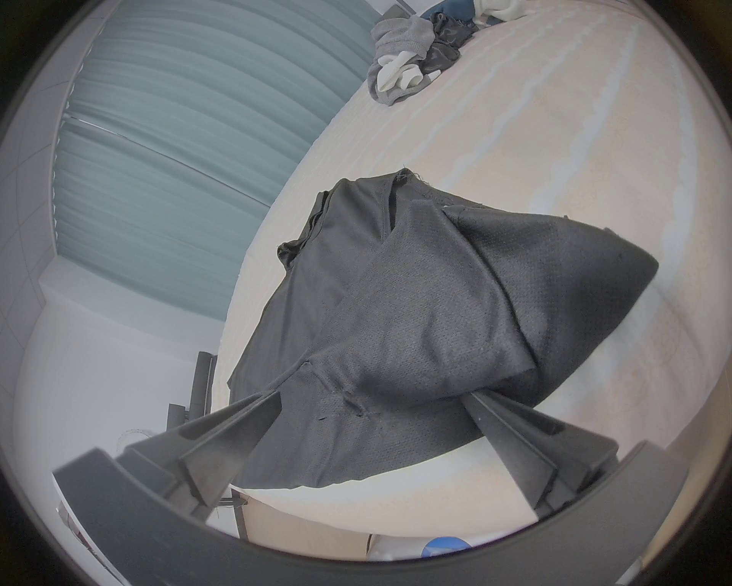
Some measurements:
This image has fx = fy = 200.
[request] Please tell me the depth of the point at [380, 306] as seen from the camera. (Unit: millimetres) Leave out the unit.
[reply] 134
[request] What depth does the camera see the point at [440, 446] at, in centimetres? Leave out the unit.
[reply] 8.0
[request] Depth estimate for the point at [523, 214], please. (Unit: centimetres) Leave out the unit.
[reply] 8.0
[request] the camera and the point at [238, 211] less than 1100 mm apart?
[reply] No.
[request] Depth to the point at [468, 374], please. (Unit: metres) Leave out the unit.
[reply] 0.077
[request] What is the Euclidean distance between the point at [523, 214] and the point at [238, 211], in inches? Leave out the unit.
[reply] 71.8
